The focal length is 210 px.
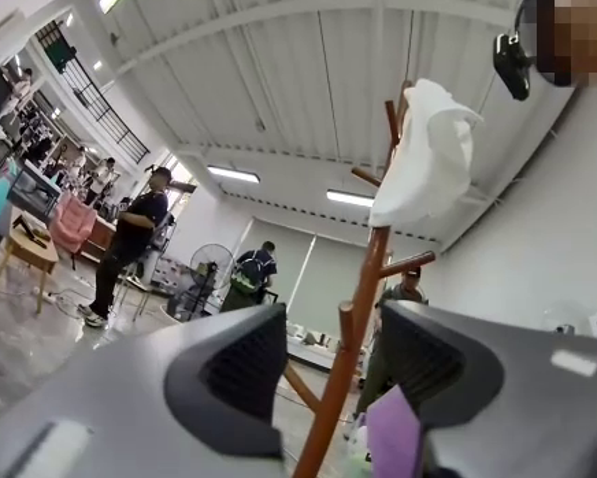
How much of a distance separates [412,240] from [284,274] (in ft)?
9.049

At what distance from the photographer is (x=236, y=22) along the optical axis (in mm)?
1165

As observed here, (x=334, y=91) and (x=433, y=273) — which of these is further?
(x=433, y=273)

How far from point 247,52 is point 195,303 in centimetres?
365.9

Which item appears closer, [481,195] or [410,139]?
[410,139]

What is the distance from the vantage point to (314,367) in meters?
3.387

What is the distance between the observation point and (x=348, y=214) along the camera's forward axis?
388.0cm

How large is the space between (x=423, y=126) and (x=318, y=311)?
13.318 feet

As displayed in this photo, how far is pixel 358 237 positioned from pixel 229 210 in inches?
126.39

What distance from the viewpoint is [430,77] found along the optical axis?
1.122 meters

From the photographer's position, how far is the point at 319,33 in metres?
1.162

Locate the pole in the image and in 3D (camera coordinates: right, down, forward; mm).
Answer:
(351, 349), at (64, 149, 257)

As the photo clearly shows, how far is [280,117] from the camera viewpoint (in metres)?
2.231

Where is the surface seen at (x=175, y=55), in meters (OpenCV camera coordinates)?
(-1.640, -2.139, 1.823)

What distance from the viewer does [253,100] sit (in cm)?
213.3

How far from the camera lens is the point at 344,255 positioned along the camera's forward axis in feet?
13.787

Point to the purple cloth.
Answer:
[395, 452]

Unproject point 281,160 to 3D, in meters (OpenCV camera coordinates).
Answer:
(-0.277, -1.144, 2.931)

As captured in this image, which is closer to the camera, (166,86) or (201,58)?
(201,58)
